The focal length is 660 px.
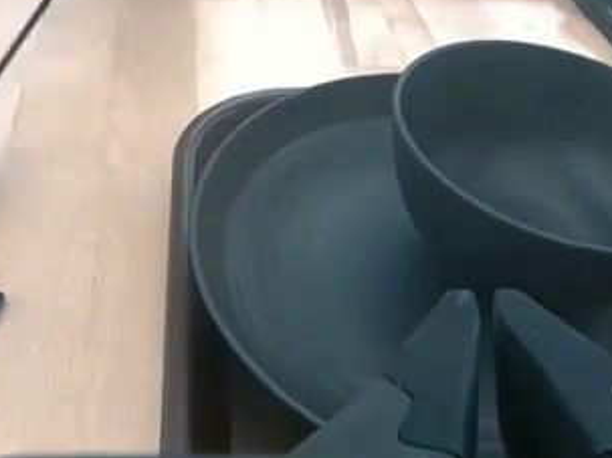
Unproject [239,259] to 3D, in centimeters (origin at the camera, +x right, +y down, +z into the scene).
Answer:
(-2.7, 1.3, 29.0)

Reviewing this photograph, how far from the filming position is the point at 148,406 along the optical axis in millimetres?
260

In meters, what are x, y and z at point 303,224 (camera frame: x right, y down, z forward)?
(0.001, -0.002, 0.316)

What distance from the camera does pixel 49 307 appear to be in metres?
0.292

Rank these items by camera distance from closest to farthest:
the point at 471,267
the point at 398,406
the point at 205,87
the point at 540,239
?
1. the point at 398,406
2. the point at 540,239
3. the point at 471,267
4. the point at 205,87

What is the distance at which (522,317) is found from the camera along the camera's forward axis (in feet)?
0.292

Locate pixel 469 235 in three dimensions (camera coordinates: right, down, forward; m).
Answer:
(0.061, 0.002, 0.236)

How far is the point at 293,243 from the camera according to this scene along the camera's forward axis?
30.8 centimetres

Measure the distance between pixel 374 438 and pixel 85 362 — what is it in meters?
0.233

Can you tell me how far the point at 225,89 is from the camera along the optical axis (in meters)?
0.418

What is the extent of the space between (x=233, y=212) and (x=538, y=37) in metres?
0.340

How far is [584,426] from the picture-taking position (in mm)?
62

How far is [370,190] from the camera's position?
1.109ft

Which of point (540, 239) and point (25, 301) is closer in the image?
point (540, 239)

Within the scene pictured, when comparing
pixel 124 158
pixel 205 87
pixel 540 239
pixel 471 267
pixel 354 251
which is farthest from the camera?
pixel 205 87

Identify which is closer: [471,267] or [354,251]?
[471,267]

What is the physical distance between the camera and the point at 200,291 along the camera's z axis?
9.84 inches

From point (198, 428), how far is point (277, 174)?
5.31 inches

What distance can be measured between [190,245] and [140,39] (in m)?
0.237

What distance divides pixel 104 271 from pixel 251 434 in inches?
4.20

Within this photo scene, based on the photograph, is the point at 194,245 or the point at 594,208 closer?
the point at 194,245

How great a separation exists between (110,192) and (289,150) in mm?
90

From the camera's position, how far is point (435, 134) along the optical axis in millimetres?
309
